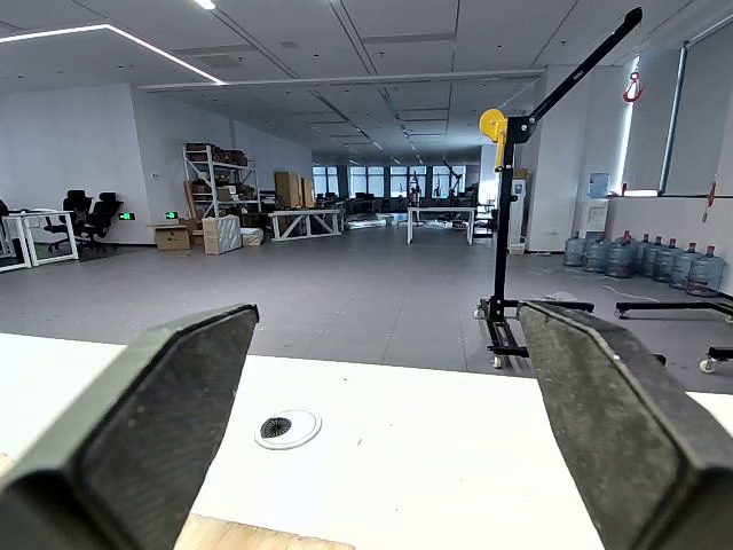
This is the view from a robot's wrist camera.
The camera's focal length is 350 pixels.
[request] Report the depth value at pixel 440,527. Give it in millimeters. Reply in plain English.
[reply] The camera sees pixel 440,527 at a depth of 224 millimeters.
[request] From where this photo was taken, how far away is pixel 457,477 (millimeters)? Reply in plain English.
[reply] The camera is separated from pixel 457,477 by 263 millimeters.
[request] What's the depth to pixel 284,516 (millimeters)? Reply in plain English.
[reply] From the lens, pixel 284,516 is about 234 millimeters away.
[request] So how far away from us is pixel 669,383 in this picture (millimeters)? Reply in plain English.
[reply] From the lens, pixel 669,383 is about 57 millimeters away.
